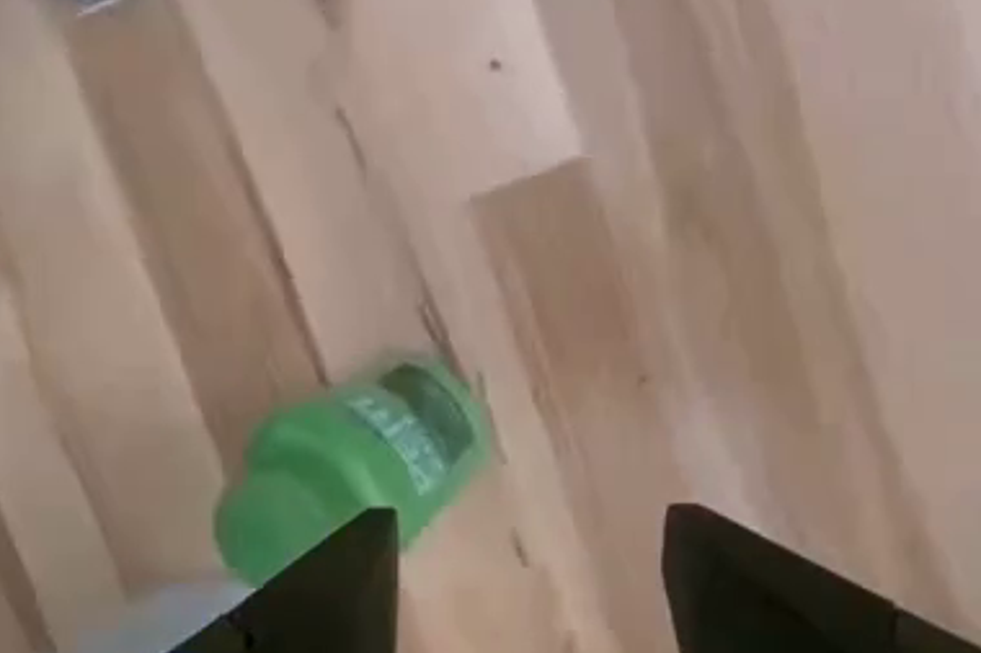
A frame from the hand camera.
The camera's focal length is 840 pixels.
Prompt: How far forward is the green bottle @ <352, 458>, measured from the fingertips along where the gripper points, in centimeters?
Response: 4 cm

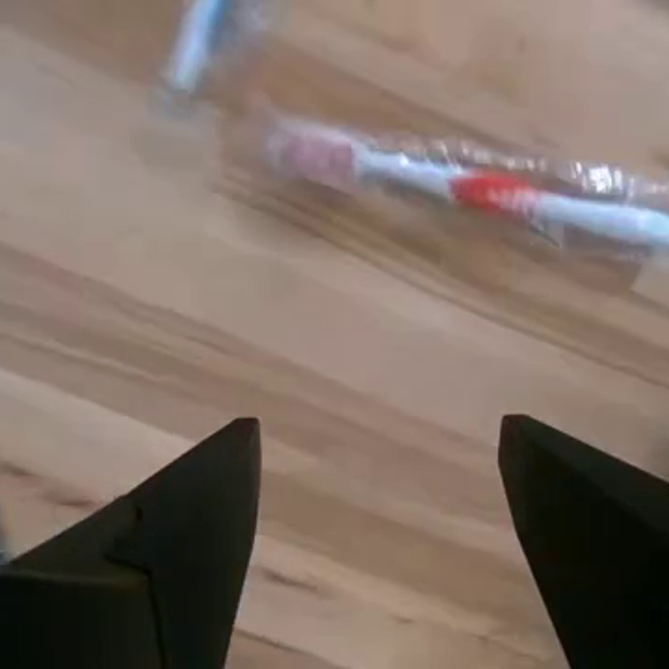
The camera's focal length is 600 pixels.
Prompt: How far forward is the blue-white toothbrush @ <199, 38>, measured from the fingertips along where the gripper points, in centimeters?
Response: 15 cm

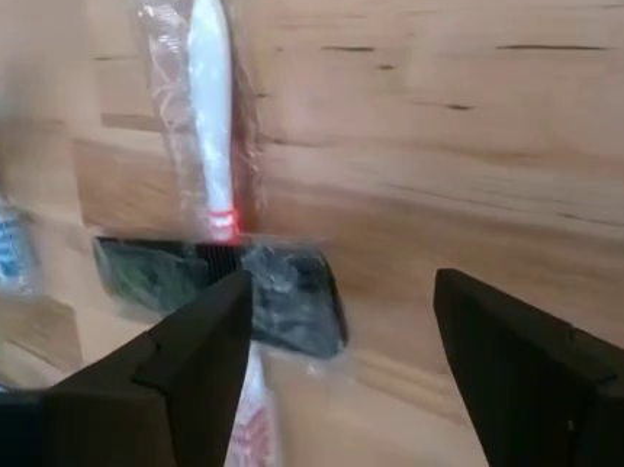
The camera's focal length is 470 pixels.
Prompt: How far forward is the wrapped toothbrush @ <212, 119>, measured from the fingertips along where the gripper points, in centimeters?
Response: 4 cm

